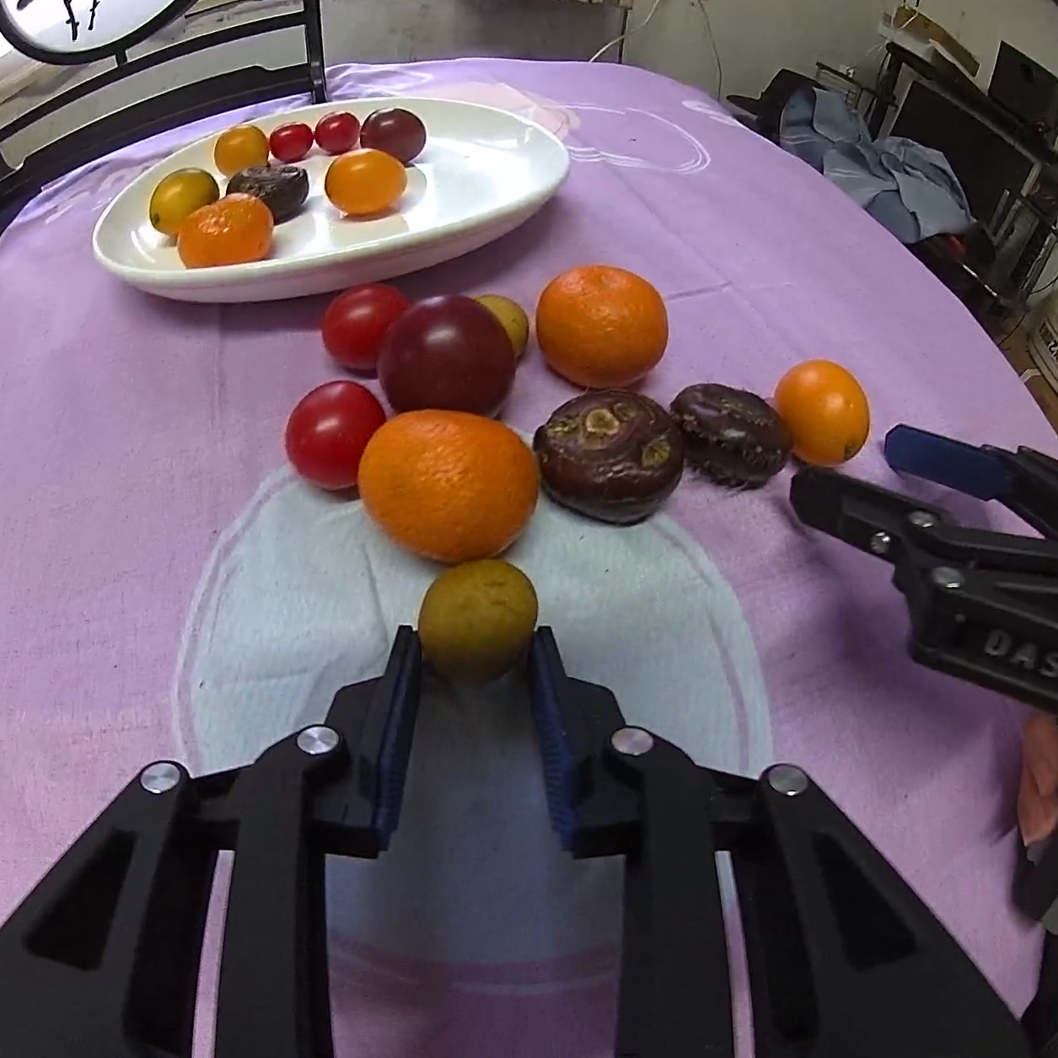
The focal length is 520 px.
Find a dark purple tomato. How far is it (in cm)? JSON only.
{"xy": [444, 351], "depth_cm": 13.8}
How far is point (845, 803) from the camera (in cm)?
10.3
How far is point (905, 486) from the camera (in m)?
0.158
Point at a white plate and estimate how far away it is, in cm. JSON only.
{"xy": [486, 169], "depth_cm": 25.6}
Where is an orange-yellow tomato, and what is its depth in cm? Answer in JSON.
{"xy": [364, 180], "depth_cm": 20.0}
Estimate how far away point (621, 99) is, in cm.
35.7
